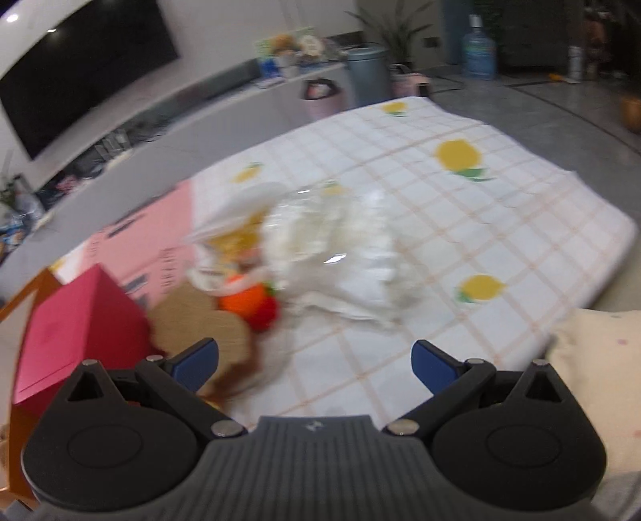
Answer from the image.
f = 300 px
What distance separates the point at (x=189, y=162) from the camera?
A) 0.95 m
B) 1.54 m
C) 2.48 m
B
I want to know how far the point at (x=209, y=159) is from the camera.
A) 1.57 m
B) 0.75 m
A
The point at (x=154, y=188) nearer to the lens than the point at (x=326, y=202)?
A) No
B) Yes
A
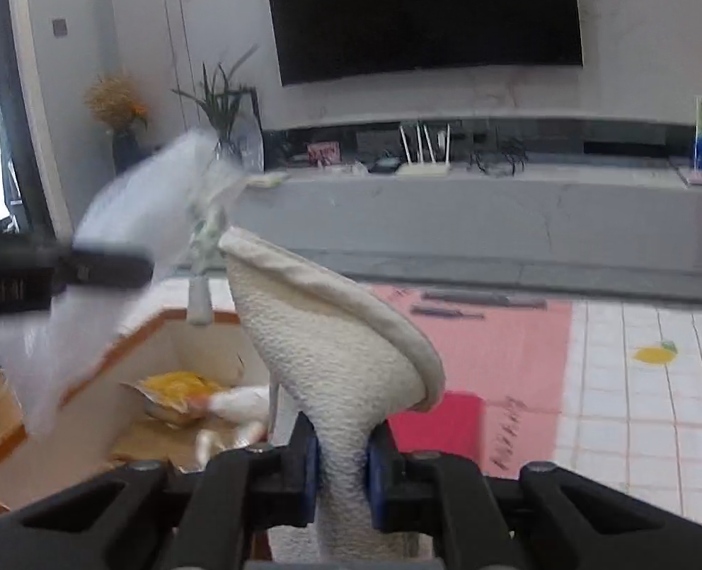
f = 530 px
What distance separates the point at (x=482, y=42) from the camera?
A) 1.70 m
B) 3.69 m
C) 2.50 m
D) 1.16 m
A
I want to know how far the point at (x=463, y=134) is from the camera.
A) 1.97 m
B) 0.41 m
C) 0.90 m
A
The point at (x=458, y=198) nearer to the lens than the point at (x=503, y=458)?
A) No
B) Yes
A
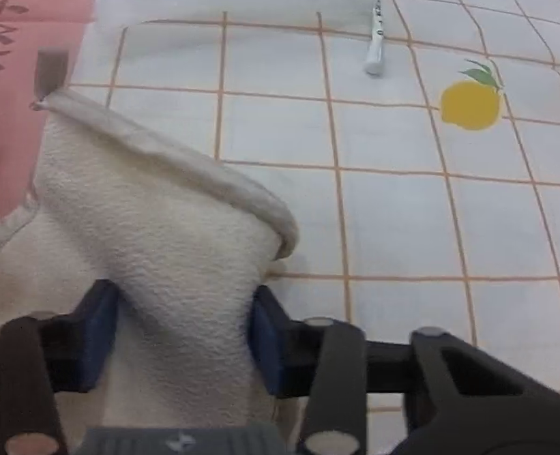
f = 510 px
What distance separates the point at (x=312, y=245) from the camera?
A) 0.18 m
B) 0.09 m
A
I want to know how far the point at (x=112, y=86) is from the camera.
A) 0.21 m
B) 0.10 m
A
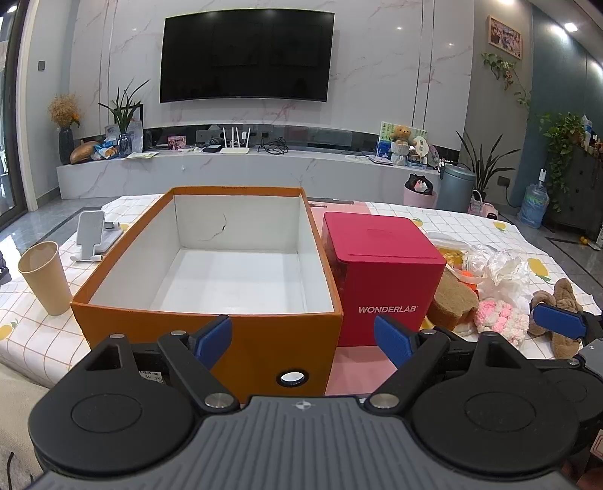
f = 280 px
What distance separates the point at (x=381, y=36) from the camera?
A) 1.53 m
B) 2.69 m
A
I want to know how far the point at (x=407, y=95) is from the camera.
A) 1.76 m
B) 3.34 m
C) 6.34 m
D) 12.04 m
A
